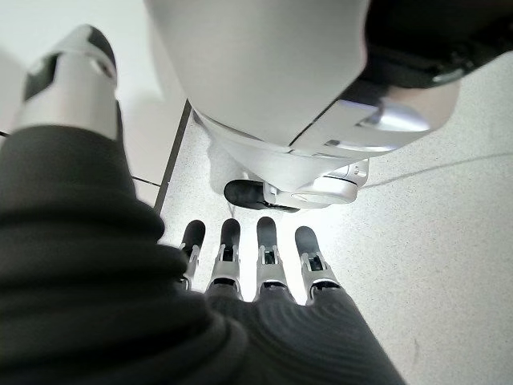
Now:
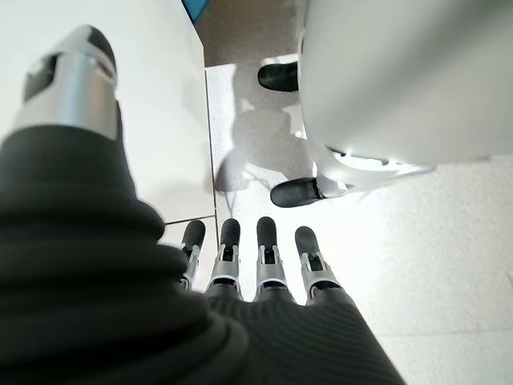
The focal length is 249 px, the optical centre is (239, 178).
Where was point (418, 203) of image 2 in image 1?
[355, 242]
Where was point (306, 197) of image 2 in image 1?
[256, 200]
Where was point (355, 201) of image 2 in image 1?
[299, 221]
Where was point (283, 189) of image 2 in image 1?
[236, 187]
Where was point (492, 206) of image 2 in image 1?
[422, 269]
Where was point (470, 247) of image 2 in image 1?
[389, 300]
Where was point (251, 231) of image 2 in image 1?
[193, 215]
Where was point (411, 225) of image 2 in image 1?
[342, 261]
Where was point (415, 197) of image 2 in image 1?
[355, 236]
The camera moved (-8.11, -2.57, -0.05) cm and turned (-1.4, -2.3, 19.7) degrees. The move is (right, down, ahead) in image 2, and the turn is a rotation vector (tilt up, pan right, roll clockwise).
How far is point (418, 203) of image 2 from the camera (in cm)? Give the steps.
Same point in image 1: (355, 242)
Lens distortion: too large to triangulate
Depth ≈ 59.4 cm
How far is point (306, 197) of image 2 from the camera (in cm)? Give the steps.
Same point in image 1: (256, 200)
Lens distortion: small
With the camera's turn undone = (256, 200) rotated by (1.4, 2.3, -19.7) degrees = (271, 185)
Shift in x = 271 - 306 = -35 px
Pixels from centre = 271 - 239 = 32 px
Depth = (focal length · move right - pixels from centre · move ahead) / shift = (249 · (-8.11) - 32 · (-0.05)) / (-35) = (-2019.39 - (-1.6)) / (-35) = -2017.79 / (-35) = 57.7 cm
